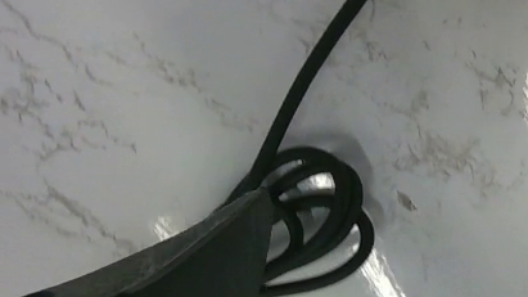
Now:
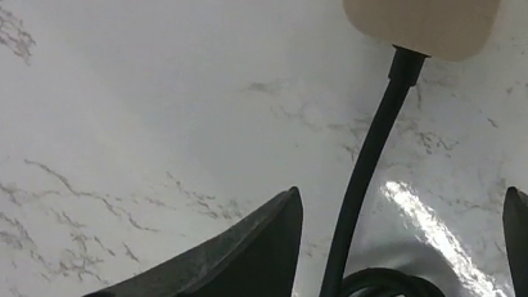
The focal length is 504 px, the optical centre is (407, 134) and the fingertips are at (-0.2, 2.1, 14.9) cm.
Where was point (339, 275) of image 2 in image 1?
[274, 149]
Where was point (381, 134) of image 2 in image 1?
[334, 36]
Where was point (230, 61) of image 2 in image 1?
out of view
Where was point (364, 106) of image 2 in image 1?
[325, 9]
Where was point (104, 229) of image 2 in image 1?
[57, 75]
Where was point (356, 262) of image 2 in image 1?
[291, 140]
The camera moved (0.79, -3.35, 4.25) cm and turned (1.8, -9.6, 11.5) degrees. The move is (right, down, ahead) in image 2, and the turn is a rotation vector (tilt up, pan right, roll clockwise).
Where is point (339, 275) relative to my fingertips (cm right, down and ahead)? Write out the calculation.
Same point in image 1: (274, 149)
Lens distortion: small
Without the rotation = (274, 149) rotated by (-1.8, 9.6, -11.5) degrees = (368, 181)
Shift in y = 181 − 275 = -94 px
Pixels from centre = 181 − 134 = 47 px
Depth = (focal length × move down − pixels from centre × move ahead) ÷ shift = (504 × (-3.35) − 47 × 4.25) ÷ (-94) = (-1688.4 − 199.75) ÷ (-94) = -1888.15 ÷ (-94) = 20.1 cm
Right of the camera = (x − centre x) × depth ÷ focal length = (339 − 407) × 20.1 ÷ 504 = -2.7 cm
Down from the camera = (y − centre y) × depth ÷ focal length = (275 − 134) × 20.1 ÷ 504 = 5.6 cm
From the fingertips = (right, down, depth) − fingertips = (-2.7, 5.6, 20.1) − (-0.2, 2.1, 14.9) = (-2.5, 3.5, 5.2) cm
Would the fingertips close on that exact spot? no
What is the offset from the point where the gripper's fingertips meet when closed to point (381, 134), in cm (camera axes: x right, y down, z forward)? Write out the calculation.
Same point in image 1: (334, 36)
Lens distortion: small
Without the rotation = (334, 36) rotated by (-1.8, 9.6, -11.5) degrees = (402, 61)
Shift in y = 61 − 134 = -73 px
Pixels from centre = 61 − 134 = -73 px
Depth = (focal length × move down − pixels from centre × move ahead) ÷ shift = (504 × (-3.35) − (-73) × 4.25) ÷ (-73) = (-1688.4 − (-310.25)) ÷ (-73) = -1378.15 ÷ (-73) = 18.9 cm
Right of the camera = (x − centre x) × depth ÷ focal length = (381 − 407) × 18.9 ÷ 504 = -1.0 cm
Down from the camera = (y − centre y) × depth ÷ focal length = (134 − 134) × 18.9 ÷ 504 = 0.0 cm
From the fingertips = (right, down, depth) − fingertips = (-1.0, 0.0, 18.9) − (-0.2, 2.1, 14.9) = (-0.8, -2.1, 4.0) cm
Would the fingertips close on that exact spot? no
